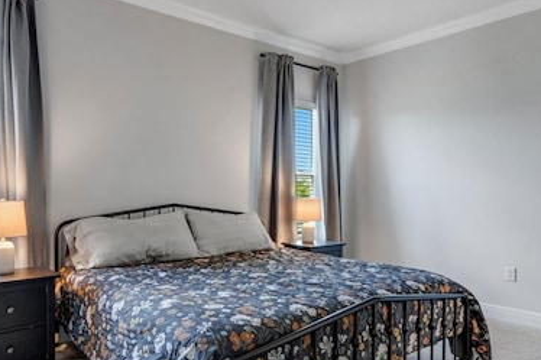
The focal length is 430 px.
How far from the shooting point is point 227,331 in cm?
162

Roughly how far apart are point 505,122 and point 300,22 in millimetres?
2105

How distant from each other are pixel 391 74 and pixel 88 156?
133 inches

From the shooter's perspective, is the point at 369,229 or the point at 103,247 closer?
the point at 103,247

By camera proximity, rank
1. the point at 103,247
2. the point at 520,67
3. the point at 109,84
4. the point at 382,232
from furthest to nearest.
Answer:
the point at 382,232 > the point at 520,67 > the point at 109,84 > the point at 103,247

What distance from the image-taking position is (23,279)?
2400 mm

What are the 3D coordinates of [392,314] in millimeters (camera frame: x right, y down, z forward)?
(625, 700, 2289)

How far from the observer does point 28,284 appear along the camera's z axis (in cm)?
243

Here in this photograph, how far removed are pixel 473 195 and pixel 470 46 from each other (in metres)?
1.42

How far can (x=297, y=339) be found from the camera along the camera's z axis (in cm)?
172

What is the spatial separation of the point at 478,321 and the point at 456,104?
93.9 inches

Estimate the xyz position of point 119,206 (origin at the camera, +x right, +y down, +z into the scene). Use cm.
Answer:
(-124, 21, 340)

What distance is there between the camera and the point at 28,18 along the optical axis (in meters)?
2.90

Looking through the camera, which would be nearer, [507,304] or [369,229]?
[507,304]

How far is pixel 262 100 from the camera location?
175 inches

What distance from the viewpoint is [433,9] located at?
4067 millimetres

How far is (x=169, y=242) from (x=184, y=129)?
3.96ft

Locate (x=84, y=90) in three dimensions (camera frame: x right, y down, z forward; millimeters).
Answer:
(-1451, -697, 3245)

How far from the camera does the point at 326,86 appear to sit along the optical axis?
16.4 ft

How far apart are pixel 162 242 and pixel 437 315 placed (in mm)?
1827

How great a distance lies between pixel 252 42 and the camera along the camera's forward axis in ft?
14.5

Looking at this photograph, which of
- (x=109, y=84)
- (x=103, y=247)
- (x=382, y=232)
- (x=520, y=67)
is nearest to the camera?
(x=103, y=247)

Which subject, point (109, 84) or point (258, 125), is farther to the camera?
point (258, 125)
